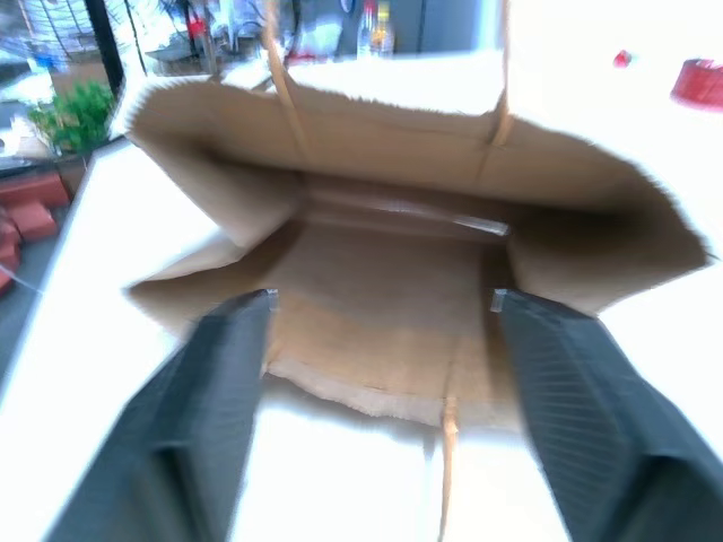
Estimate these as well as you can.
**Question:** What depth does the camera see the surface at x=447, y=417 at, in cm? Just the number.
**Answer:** 18.0

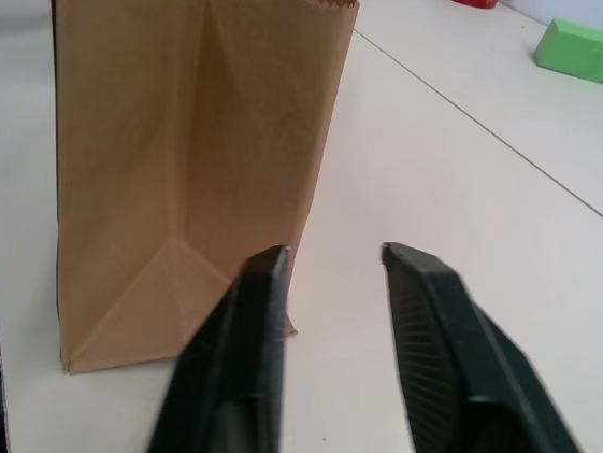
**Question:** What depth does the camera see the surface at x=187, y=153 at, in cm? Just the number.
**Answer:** 14.6

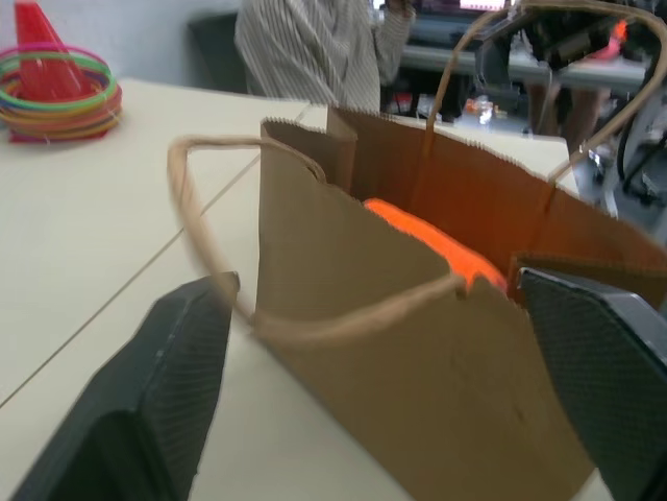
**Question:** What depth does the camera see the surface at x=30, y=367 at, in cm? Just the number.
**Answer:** 29.3

